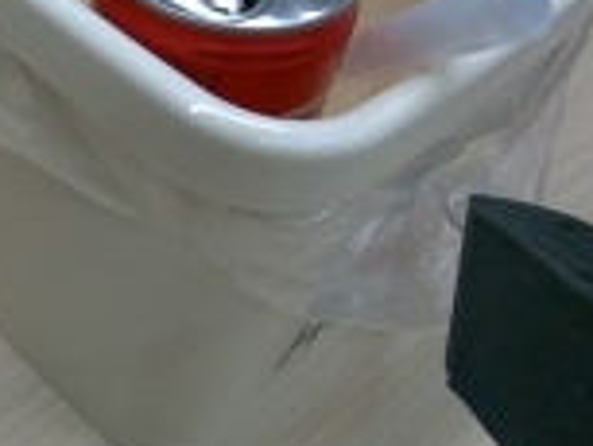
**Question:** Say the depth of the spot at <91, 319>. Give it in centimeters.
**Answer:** 22.1 centimeters

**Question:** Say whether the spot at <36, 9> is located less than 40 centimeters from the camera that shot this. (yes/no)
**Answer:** yes

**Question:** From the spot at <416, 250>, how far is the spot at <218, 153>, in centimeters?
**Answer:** 7.7 centimeters

